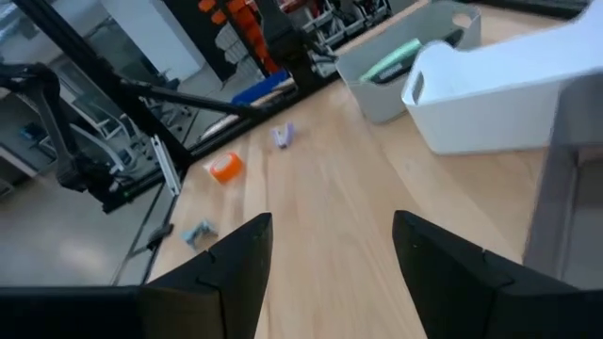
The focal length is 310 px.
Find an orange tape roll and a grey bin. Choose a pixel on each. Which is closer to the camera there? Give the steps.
Orange tape roll: pixel (227, 166), depth ~ 59.2 cm
Grey bin: pixel (428, 24), depth ~ 50.3 cm
Comparison: 50.3 < 59.2
Closer to the camera: grey bin
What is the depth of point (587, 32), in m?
0.308
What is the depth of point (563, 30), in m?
0.321
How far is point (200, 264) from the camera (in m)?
0.067
